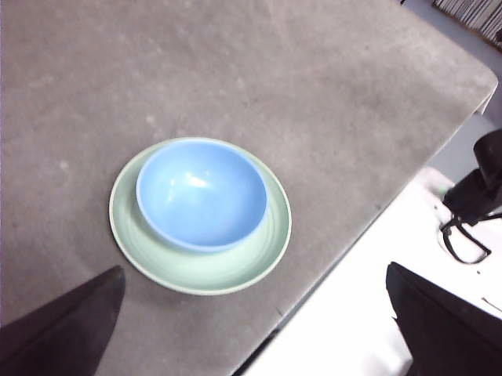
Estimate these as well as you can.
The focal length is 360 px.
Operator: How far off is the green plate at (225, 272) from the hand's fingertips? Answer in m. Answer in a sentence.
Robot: Measured from the fingertips, the green plate at (225, 272) is 0.266 metres away.
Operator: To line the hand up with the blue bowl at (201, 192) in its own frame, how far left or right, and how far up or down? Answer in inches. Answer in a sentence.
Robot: To center the blue bowl at (201, 192) on the tool axis, the gripper moves 2.7 inches to the left and 3.3 inches down.
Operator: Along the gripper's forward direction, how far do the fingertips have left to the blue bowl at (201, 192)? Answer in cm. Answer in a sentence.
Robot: Only counting the approach direction, the blue bowl at (201, 192) is forward of the fingertip plane by 29.8 centimetres.
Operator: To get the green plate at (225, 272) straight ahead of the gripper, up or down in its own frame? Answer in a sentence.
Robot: In the tool frame, the vertical direction toward the green plate at (225, 272) is down.
